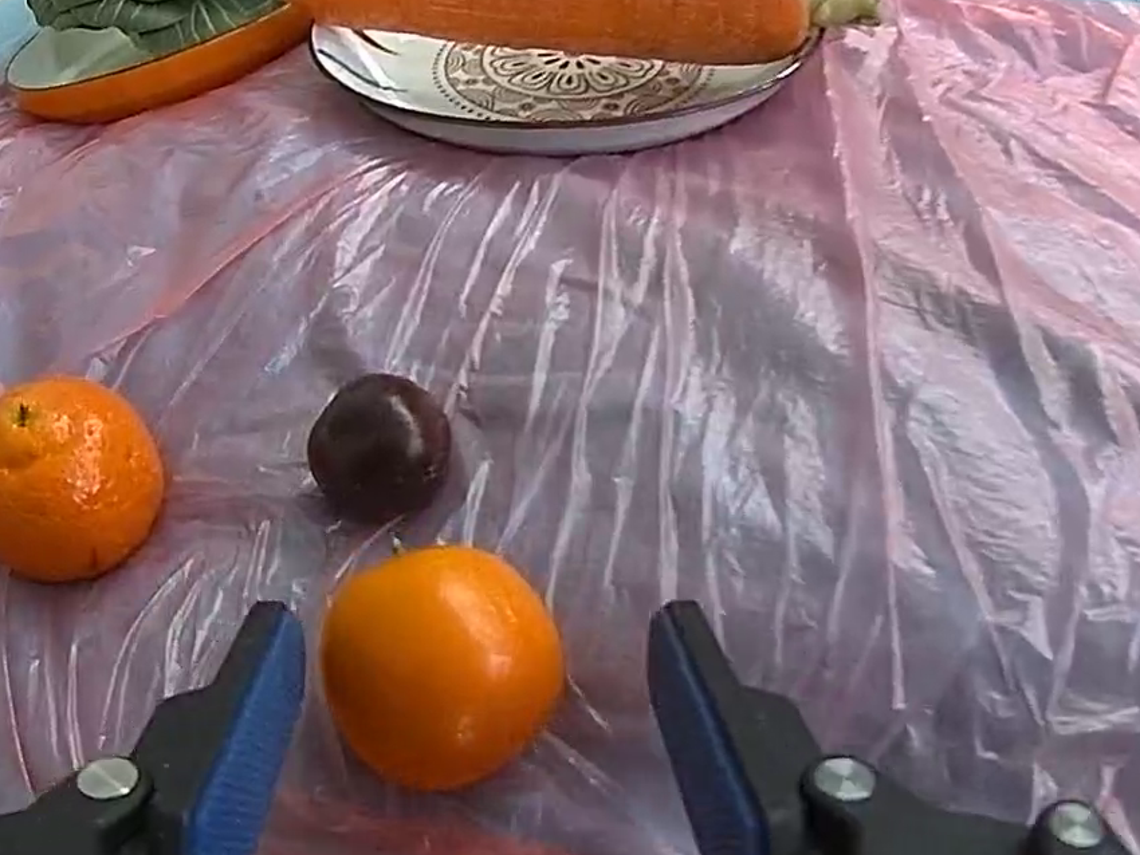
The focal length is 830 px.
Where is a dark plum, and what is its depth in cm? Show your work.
Position in the image: (378, 444)
Edge pixels: (347, 383), (413, 515)
Apparent size = √((413 - 347)² + (515 - 383)²) = 148 px
Actual size ≈ 2.9 cm
Distance from the camera = focal length × actual size / apparent size = 830 × 2.9 / 148 = 16.3 cm
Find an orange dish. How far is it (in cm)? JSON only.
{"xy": [150, 77], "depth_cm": 29.5}
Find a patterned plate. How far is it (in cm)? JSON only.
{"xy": [538, 95], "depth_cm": 25.2}
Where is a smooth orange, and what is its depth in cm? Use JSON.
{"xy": [440, 665], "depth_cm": 11.3}
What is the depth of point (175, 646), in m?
0.148
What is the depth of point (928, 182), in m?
0.193
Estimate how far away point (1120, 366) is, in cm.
14.0
